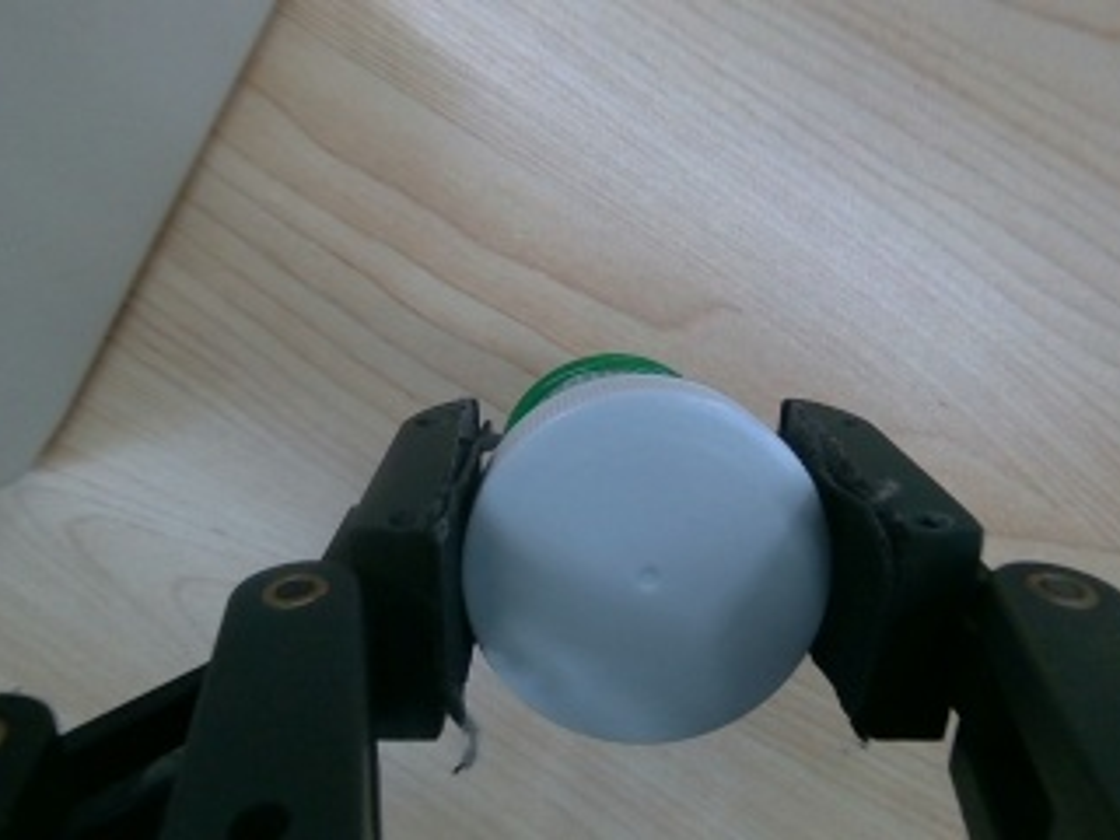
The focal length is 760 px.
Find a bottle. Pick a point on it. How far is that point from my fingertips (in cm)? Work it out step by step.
Where the fingertips would meet: at (628, 478), depth: about 11.2 cm
Bottle: at (642, 561), depth: about 8.4 cm
Forward = object depth - fingertip depth = 8.4 - 11.2 = -2.8 cm
Right of the fingertips: about -0.1 cm
Down from the fingertips: about 0.7 cm
Total distance = sqrt(forward^2 + right^2 + down^2) = sqrt((-2.8)^2 + (-0.1)^2 + 0.7^2) = 2.9 cm
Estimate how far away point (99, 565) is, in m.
0.18
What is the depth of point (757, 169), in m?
0.17
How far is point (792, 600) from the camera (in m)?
0.08
